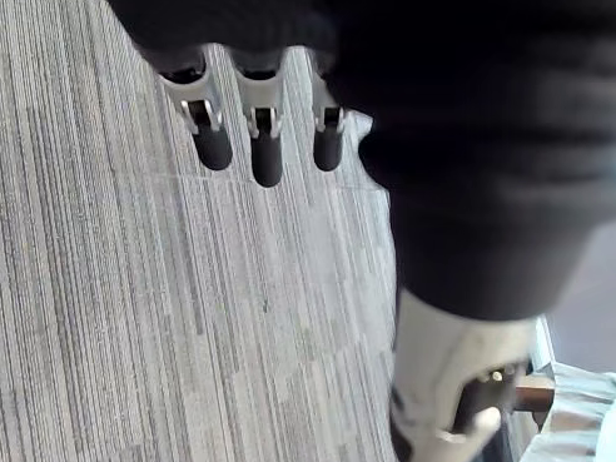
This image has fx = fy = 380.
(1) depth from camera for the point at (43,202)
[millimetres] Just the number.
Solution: 547
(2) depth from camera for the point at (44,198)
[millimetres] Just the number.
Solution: 549
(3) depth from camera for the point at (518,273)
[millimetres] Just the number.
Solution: 57
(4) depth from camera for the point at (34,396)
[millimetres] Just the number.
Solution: 510
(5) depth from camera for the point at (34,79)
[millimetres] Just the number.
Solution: 560
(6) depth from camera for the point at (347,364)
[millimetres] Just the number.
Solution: 1064
